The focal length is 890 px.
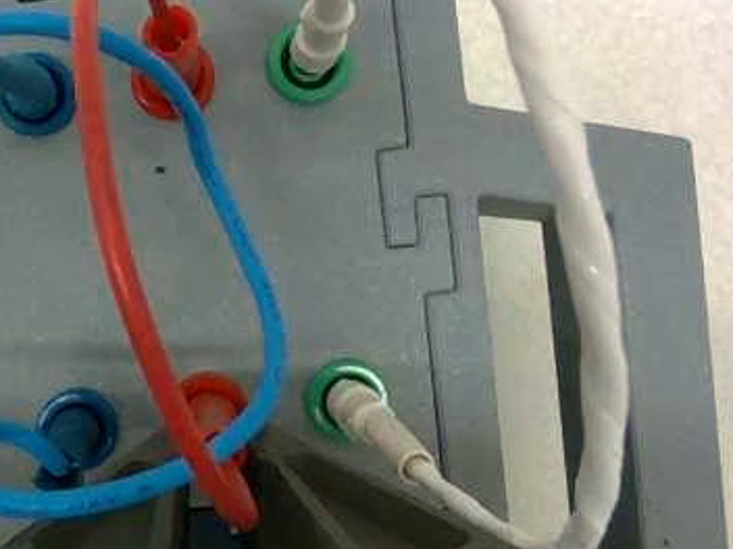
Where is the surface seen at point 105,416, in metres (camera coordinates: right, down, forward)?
(-0.044, 0.024, 0.145)

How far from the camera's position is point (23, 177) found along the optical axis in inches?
5.62

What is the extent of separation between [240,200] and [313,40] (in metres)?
0.030

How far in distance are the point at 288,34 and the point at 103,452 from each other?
0.077 metres

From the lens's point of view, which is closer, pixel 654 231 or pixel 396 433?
pixel 396 433

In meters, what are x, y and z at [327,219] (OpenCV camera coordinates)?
(-0.007, -0.009, 0.154)

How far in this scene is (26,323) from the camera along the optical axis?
143mm

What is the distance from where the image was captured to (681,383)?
0.170 metres

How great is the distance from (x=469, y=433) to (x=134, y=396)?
58mm

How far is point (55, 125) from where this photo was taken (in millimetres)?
142

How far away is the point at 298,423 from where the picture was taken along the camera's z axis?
15.4 centimetres

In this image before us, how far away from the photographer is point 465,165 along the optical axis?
0.522 ft

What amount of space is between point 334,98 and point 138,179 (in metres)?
0.036

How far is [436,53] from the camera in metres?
0.157

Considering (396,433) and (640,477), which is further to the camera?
(640,477)

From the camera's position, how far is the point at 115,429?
14.5 centimetres
